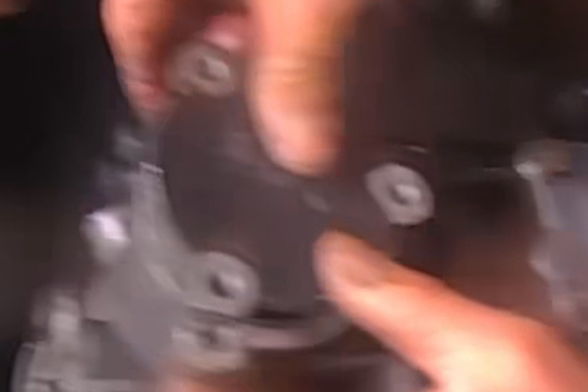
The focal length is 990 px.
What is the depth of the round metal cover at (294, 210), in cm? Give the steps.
Opposite edges: (153, 162), (430, 162)
Real span ≈ 8.0 cm
Apparent span = 430 − 153 = 277 px
Distance from the camera = focal length × real span ÷ apparent span = 990 × 8.0 ÷ 277 = 28.6 cm
